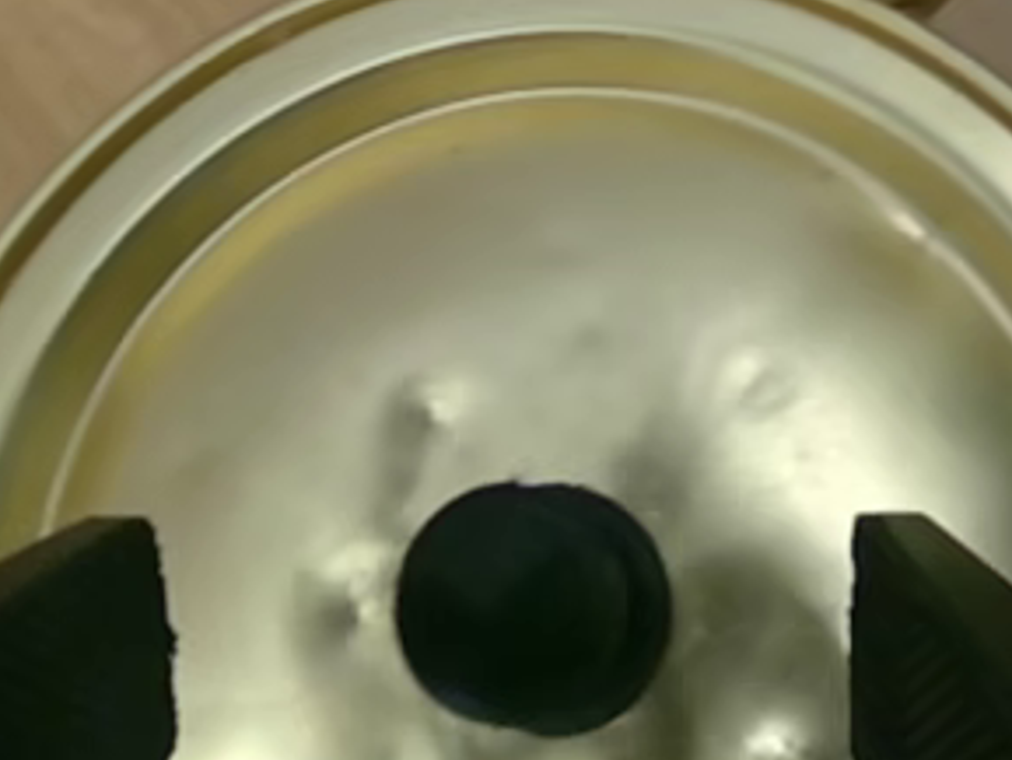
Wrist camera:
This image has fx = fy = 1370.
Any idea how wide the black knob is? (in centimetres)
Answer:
3.1
